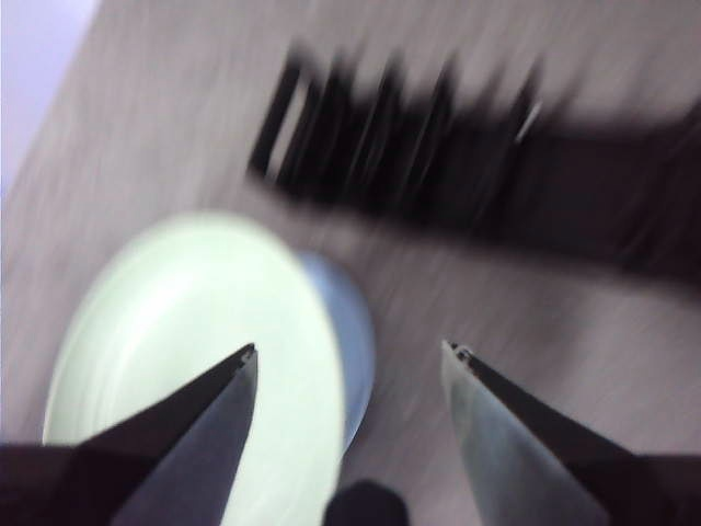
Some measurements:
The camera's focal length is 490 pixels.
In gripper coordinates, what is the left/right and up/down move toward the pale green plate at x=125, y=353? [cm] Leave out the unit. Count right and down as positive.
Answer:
[-13.9, 8.6]
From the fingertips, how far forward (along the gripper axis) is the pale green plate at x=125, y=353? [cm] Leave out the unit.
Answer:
14.2
